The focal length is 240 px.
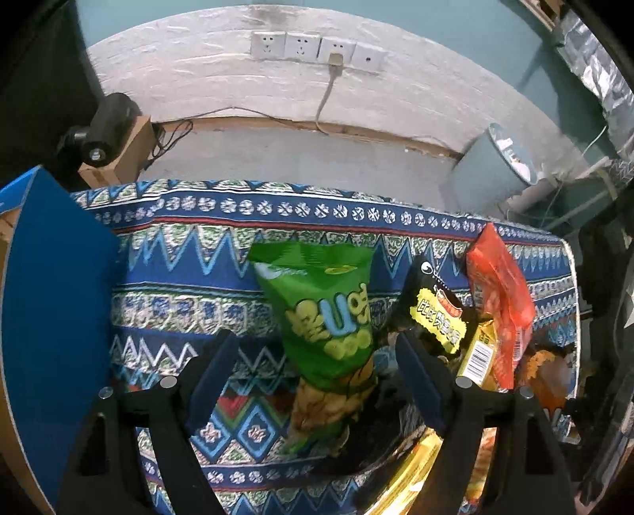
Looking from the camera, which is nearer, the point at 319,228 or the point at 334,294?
the point at 334,294

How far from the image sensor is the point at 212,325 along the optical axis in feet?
0.495

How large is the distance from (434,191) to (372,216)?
65.7 cm

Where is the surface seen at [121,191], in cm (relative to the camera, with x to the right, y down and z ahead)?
(-17.4, -6.7, 16.0)

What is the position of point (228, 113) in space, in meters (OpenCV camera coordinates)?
(-0.273, -0.478, 0.618)

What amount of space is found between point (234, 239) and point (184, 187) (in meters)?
0.059

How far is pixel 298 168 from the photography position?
676 millimetres

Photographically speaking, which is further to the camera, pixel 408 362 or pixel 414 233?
pixel 414 233

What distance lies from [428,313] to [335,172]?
608 millimetres

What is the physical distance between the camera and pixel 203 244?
0.160 m

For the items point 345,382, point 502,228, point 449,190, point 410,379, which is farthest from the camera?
point 449,190

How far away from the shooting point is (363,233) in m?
0.189

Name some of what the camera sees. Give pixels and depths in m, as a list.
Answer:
- gold pack [477, 356]: 0.157 m
- red bag [503, 301]: 0.165 m
- patterned cloth [190, 269]: 0.155 m

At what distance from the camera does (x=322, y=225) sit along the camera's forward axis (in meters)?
0.182

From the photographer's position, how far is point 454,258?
0.206 metres

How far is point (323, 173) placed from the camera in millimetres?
678

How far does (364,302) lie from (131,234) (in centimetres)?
18.6

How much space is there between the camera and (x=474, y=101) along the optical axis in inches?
20.14
